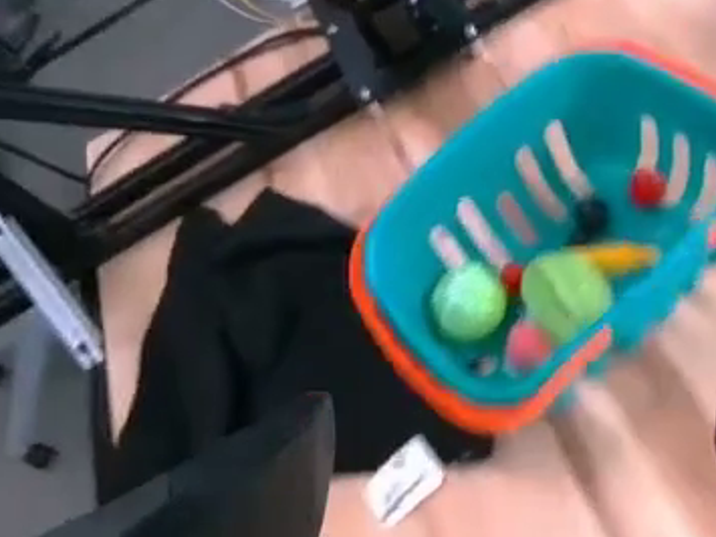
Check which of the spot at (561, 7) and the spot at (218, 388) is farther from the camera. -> The spot at (561, 7).
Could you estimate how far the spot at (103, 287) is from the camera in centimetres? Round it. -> 66 centimetres.
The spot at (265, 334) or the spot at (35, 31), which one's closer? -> The spot at (265, 334).
